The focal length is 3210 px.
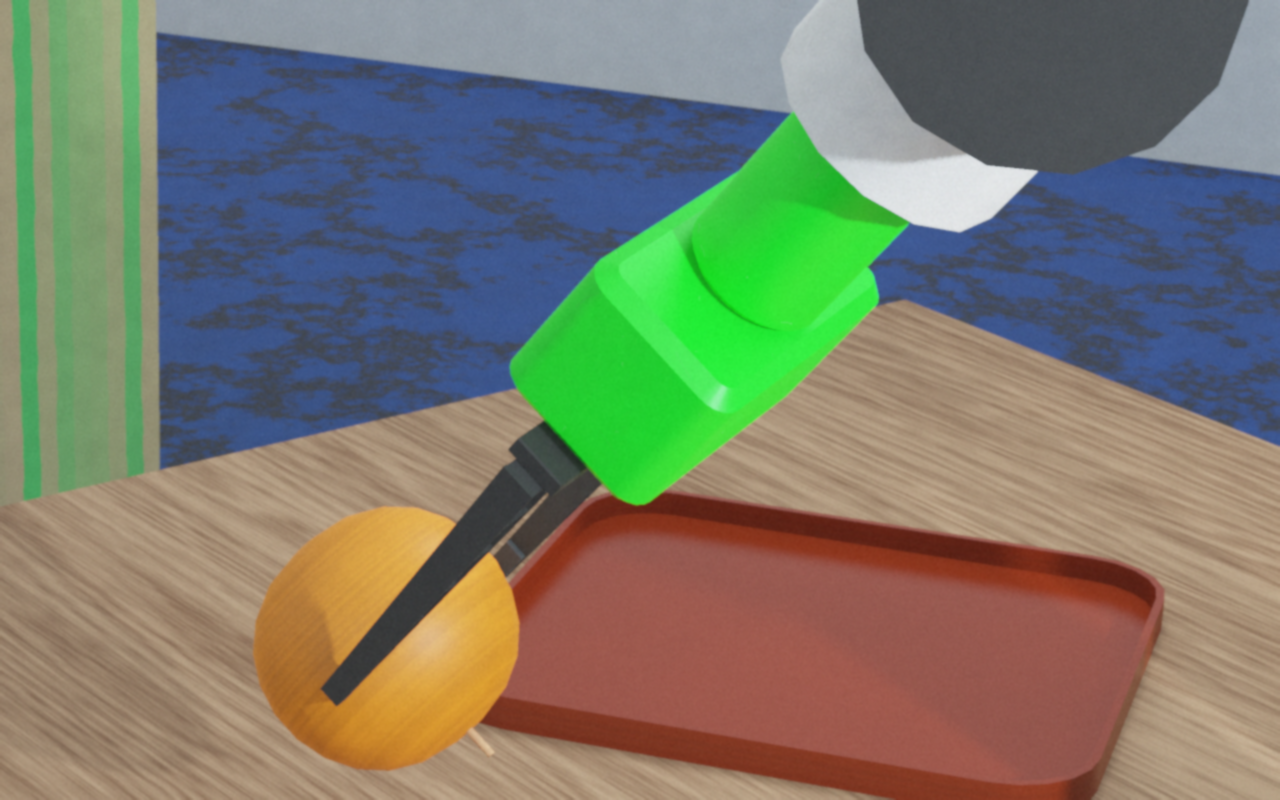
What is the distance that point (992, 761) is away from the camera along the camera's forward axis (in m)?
1.10

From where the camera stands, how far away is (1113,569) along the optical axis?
4.098ft

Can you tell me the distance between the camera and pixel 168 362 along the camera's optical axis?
10.979 feet

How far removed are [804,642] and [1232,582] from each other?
19.1cm

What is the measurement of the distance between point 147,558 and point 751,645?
0.790 ft

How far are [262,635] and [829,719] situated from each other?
249 millimetres

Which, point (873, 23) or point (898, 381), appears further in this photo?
point (898, 381)

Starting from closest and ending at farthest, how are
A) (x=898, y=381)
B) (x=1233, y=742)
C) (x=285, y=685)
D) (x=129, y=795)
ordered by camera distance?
(x=285, y=685)
(x=129, y=795)
(x=1233, y=742)
(x=898, y=381)

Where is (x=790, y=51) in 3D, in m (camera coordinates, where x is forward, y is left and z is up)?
(0.806, -0.038, 0.087)

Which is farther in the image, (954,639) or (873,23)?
(954,639)

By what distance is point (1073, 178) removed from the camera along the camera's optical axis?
415.4 cm

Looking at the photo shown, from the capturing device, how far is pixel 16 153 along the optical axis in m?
2.47

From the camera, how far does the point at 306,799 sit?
1.06m

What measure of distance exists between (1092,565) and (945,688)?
0.406 ft

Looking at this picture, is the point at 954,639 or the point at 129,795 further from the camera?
the point at 954,639

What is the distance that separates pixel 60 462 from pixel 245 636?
1.44 m

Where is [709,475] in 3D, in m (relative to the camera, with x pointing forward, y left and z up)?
(1.351, -0.029, -0.032)

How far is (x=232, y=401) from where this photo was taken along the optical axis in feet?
10.65

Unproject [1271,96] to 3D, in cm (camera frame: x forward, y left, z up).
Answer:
(418.3, -82.2, 39.5)

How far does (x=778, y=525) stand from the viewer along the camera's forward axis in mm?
1288

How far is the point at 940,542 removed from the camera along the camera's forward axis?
126.9 centimetres

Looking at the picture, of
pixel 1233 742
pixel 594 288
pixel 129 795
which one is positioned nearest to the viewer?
pixel 594 288

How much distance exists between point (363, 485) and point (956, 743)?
1.042 ft
